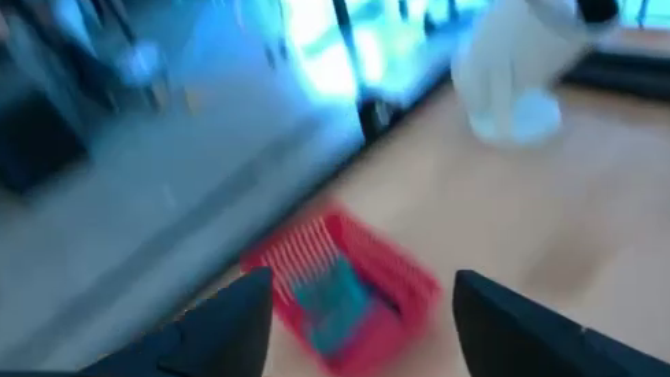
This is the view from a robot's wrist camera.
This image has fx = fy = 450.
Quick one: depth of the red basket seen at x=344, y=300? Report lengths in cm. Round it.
38

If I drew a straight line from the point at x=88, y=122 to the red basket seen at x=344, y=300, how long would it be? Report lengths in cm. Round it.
310

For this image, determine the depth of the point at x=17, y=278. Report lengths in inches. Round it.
76

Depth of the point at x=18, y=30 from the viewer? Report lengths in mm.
2614

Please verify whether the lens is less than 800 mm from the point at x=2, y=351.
nope

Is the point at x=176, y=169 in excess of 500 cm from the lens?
nope

